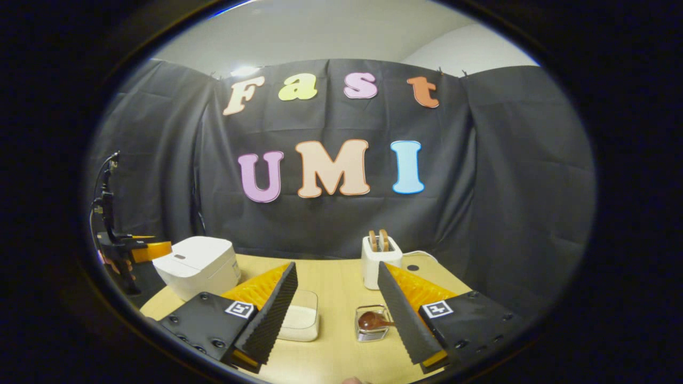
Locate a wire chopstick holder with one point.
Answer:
(371, 336)

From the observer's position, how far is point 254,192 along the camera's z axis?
2.516ft

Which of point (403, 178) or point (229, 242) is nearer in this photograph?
point (229, 242)

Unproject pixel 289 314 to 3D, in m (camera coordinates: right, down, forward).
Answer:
(-0.154, 0.391, 0.364)

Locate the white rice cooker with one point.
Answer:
(197, 264)

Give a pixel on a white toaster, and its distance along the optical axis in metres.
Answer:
(379, 257), 0.481 metres

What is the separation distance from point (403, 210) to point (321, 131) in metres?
0.576

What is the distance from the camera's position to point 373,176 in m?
0.764

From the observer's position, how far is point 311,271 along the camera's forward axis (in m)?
0.628

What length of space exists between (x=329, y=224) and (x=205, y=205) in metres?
0.733

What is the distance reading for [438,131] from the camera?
2.419ft

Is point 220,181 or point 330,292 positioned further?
point 220,181

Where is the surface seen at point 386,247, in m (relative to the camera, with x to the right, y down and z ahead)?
(0.148, 0.198, 0.543)

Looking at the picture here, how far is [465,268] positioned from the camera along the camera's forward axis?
76.9 cm

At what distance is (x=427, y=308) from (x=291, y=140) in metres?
0.820

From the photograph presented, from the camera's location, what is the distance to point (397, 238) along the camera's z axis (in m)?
0.791

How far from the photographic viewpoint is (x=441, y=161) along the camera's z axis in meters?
0.750

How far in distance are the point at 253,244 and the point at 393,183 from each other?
0.799m

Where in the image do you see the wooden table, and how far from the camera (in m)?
[336,277], 0.589 m

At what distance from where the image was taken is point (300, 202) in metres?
0.775
